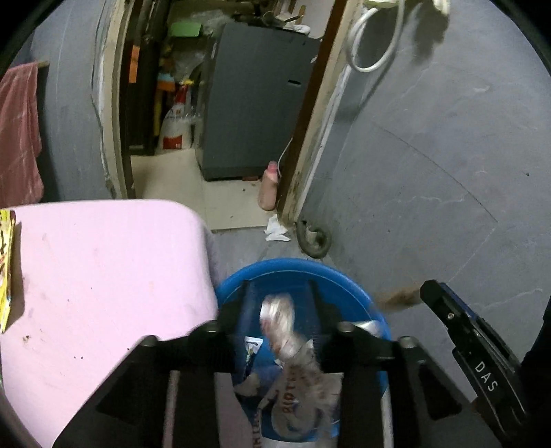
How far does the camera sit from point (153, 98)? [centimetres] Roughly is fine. Somewhere near 97cm.
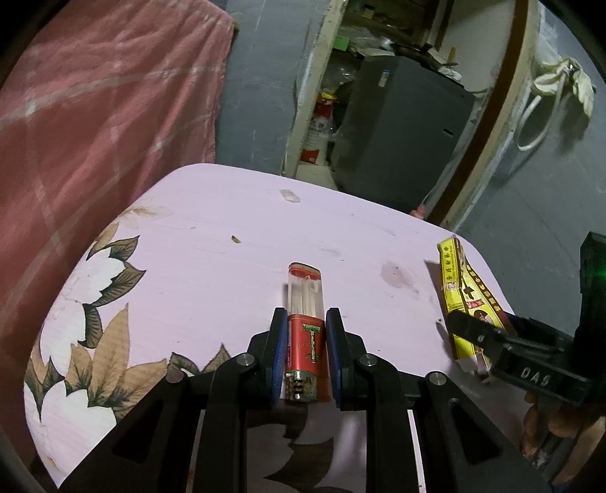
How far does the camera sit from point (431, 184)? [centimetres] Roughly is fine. Somewhere near 111cm.
